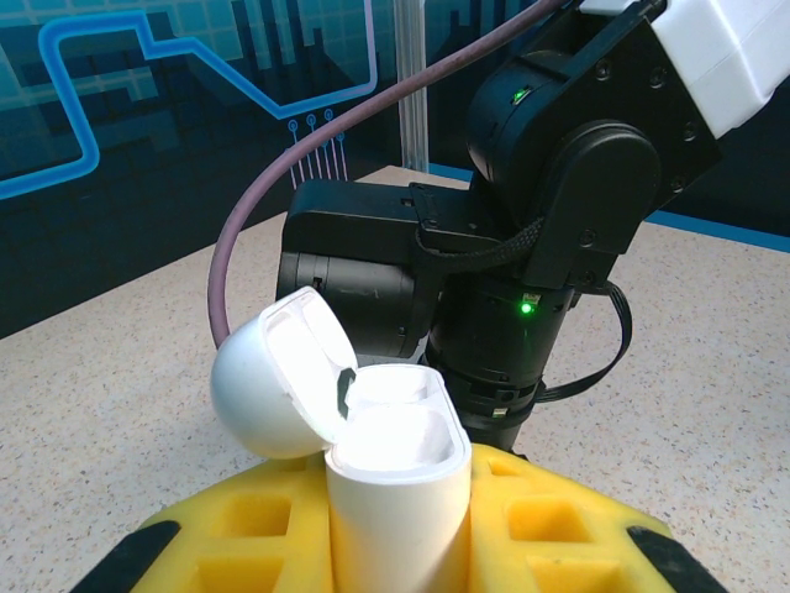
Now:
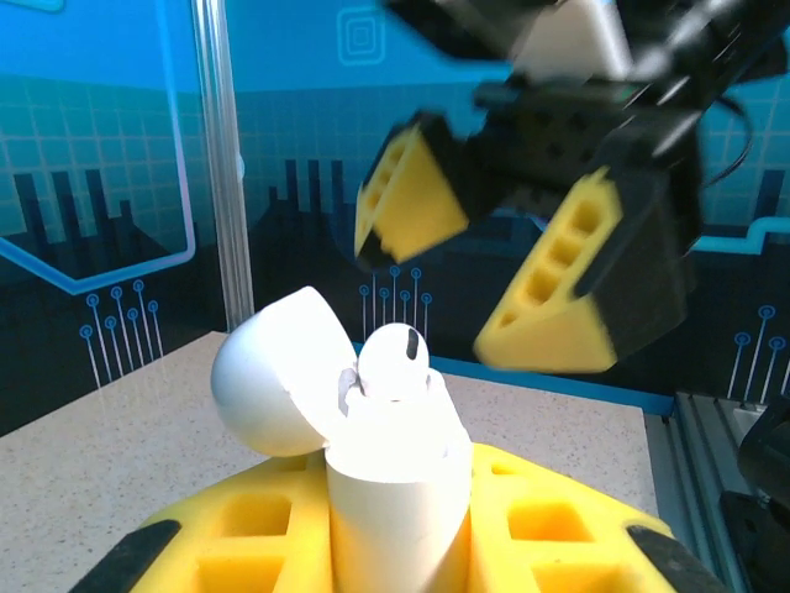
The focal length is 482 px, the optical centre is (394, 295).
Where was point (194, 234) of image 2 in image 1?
[376, 64]
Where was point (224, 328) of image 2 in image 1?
[399, 162]
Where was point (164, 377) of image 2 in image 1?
hidden
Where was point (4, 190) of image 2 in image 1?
[225, 17]
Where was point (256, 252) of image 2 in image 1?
[433, 86]
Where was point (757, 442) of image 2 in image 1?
out of view
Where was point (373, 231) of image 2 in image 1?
moved
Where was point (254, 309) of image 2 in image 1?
[428, 148]
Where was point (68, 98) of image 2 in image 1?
out of view
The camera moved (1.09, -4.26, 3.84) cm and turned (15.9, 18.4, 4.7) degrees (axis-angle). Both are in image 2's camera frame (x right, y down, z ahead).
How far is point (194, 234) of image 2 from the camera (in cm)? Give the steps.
In image 1: (376, 64)
Lens distortion: small
Corrected for the turn = (376, 64) rotated by (-15.9, -18.4, -4.7) degrees = (208, 212)
Shift in y = 212 - 234 = -22 px
Pixels from centre = 212 - 295 = -83 px
Depth = (focal length · move down - pixels from centre · move ahead) / shift = (482 · (-4.26) - (-83) · 3.84) / (-22) = (-2053.32 - (-318.72)) / (-22) = -1734.6 / (-22) = 78.8 cm
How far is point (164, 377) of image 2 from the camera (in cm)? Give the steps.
In image 1: hidden, so can't triangulate
Depth ≈ 69.9 cm
